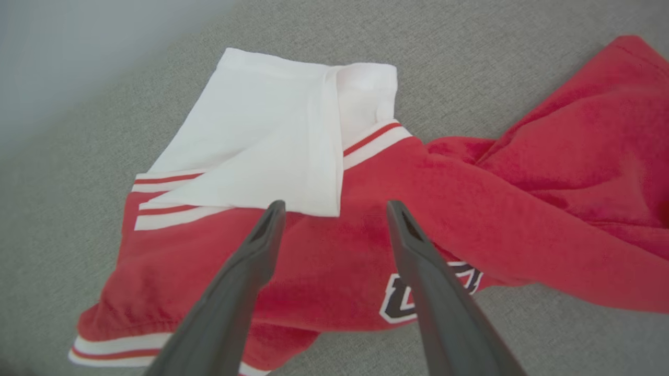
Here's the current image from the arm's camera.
1. Which is closer to the camera if you compare the spot at (280, 75) and the spot at (265, 325)? Answer in JSON.
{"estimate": "spot at (265, 325)"}
2. How much farther into the scene does the spot at (186, 57) lie than the spot at (110, 263) (cm)? A rough figure will do. Answer in JSON.
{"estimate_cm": 4}
3. In the actual world, the spot at (110, 263) is how far from the spot at (186, 57) (cm)? A rough figure will do. Answer in JSON.
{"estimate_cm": 17}
4. Let me check the distance from the spot at (352, 260) to the spot at (280, 75). Use cm. A rough figure will do. Answer in JSON.
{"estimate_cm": 14}
